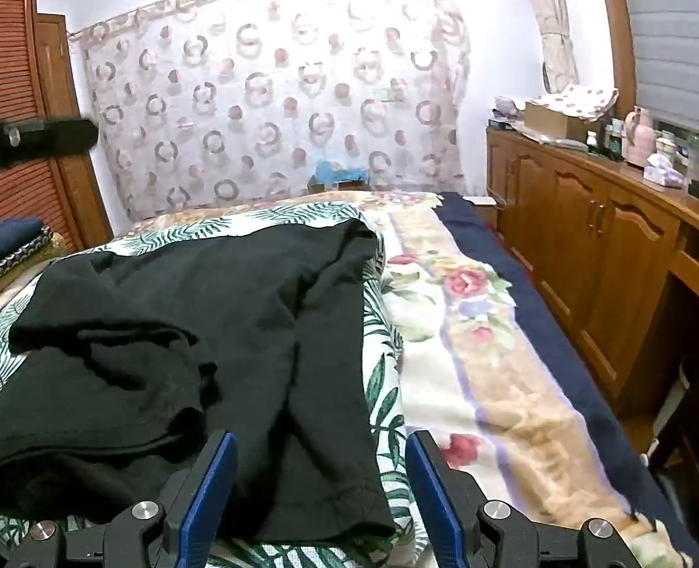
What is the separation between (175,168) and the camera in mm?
2002

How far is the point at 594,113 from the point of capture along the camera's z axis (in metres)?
1.293

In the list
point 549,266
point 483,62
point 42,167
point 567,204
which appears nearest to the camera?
point 42,167

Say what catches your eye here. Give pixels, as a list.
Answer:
- black garment [179, 343]
- floral blanket [480, 367]

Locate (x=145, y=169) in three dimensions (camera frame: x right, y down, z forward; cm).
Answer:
(-123.0, -76.5, 198.3)

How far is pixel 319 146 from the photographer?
2037 mm

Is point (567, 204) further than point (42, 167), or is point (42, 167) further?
point (567, 204)

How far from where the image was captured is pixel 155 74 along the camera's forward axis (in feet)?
5.678

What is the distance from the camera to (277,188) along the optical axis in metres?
2.114

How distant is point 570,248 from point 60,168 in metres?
2.057

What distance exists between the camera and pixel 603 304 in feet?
3.754

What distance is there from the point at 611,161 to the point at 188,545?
1632mm

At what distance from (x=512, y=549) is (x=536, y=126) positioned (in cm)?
188.4

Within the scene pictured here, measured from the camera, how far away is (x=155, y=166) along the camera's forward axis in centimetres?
198.4

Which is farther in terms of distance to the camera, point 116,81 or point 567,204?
point 116,81

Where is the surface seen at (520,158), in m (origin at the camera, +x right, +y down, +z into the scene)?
(0.868, -0.667, 1.689)

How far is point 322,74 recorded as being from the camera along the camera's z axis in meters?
1.852

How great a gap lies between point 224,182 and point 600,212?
191.8 cm
